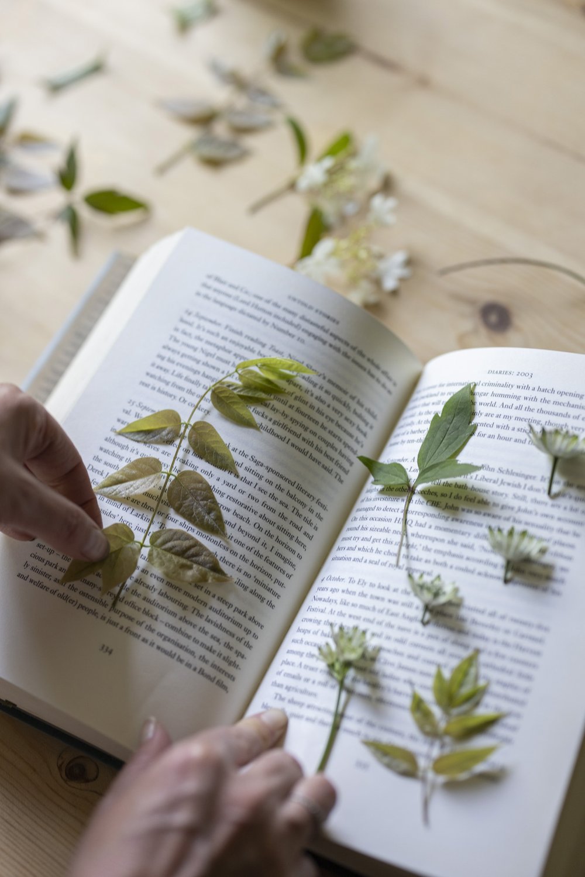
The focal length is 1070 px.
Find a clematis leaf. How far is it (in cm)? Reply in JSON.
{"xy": [184, 559], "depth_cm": 54.3}
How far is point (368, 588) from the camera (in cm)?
53.6
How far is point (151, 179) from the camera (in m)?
0.747
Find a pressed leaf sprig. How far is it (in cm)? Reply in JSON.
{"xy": [184, 481], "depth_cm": 55.9}
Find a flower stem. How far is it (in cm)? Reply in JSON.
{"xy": [331, 729], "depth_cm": 50.7}
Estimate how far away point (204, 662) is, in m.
0.532
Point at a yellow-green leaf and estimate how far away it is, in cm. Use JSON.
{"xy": [196, 502], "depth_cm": 55.6}
